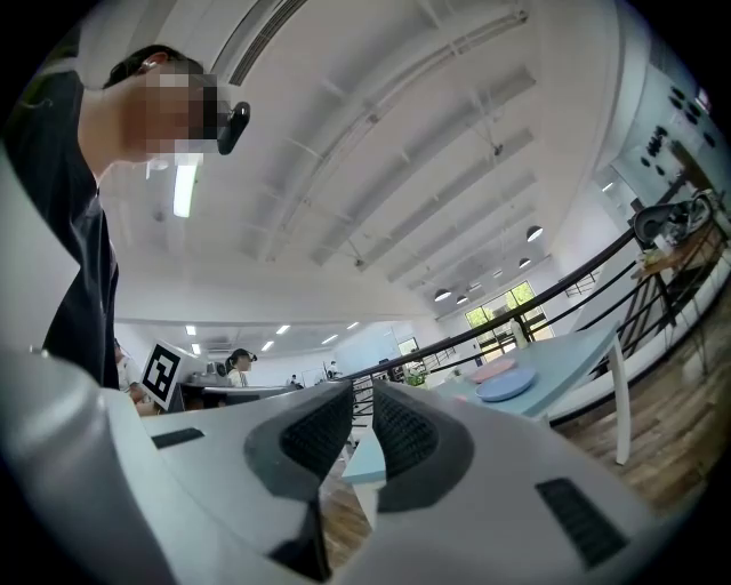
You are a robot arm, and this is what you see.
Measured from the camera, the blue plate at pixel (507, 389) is 0.48 m away.
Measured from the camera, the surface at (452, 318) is 6.16 m away.
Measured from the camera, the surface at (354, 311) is 4.08 m away.
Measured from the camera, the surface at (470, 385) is 0.77 m away.
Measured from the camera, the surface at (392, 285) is 5.86 m away.
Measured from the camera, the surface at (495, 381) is 0.60 m away.
